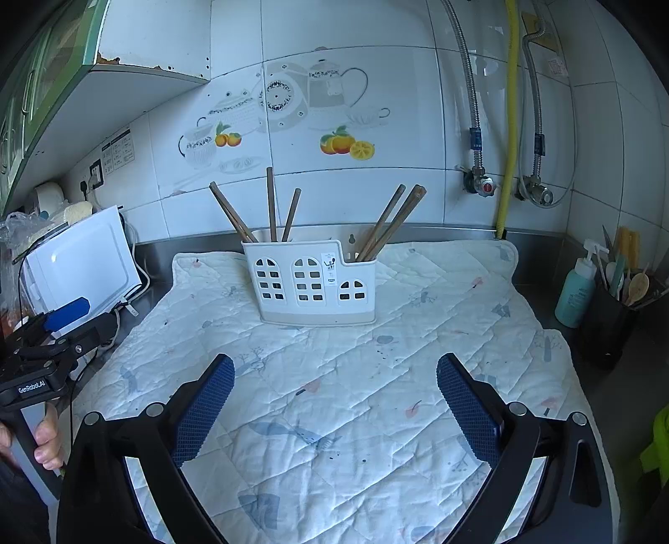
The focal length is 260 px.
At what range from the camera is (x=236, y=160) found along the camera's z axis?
18.09 inches

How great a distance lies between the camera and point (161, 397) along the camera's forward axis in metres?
0.28

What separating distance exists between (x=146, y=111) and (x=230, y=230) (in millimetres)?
409

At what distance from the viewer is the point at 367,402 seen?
0.27 meters

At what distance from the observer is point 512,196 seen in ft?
1.32

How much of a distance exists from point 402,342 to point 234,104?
537 mm

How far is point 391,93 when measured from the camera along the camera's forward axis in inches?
14.11

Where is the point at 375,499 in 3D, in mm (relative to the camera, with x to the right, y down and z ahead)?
(37, 192, 169)

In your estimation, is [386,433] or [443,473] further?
[386,433]

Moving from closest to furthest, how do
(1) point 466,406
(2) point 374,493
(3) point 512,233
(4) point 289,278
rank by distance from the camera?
(1) point 466,406, (2) point 374,493, (4) point 289,278, (3) point 512,233

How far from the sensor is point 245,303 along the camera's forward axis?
0.48 metres

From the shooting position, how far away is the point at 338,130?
1.345 feet

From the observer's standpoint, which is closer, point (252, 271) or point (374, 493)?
point (374, 493)

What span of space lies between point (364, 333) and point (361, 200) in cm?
25.1

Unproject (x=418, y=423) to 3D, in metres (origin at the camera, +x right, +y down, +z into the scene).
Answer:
(0.091, 0.148, 0.236)

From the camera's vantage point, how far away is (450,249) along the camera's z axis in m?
0.45

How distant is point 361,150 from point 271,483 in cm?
50.7
